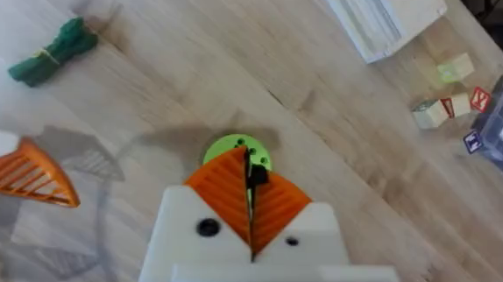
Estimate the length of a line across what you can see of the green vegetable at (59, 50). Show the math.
Physical size ≈ 9.1 cm
Endpoints: (22, 82), (87, 28)
Size in the image = √((87 − 22)² + (82 − 28)²) = 85 px
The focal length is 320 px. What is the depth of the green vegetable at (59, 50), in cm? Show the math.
Depth = focal length × physical size / size in the image = 320 × 9.1 / 85 = 34.3 cm
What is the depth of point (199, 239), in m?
0.133
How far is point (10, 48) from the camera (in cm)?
35.7
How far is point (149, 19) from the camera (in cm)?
39.0
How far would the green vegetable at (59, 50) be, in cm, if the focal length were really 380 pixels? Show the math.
Depth = focal length × physical size / size in the image = 380 × 9.1 / 85 = 40.7 cm
